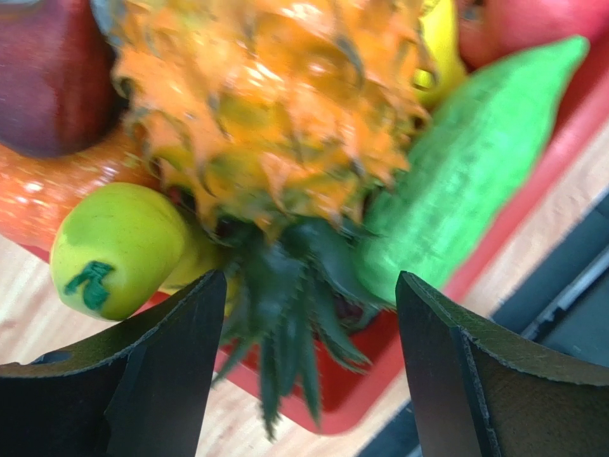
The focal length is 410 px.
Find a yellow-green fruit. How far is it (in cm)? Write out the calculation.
Position in the image: (116, 247)
Edges: (64, 303), (164, 197)
Size in pixels = sqrt((164 - 64)**2 + (303 - 197)**2) = 146 px
Physical size ~ 4.0 cm
Distance = focal length * physical size / size in pixels = 410 * 4.0 / 146 = 11.2 cm
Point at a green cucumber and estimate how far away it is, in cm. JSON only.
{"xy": [474, 162], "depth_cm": 15.8}
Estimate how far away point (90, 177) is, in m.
0.157
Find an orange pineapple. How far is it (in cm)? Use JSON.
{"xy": [274, 105], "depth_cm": 10.2}
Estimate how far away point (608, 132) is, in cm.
24.4
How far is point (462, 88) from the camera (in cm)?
17.1
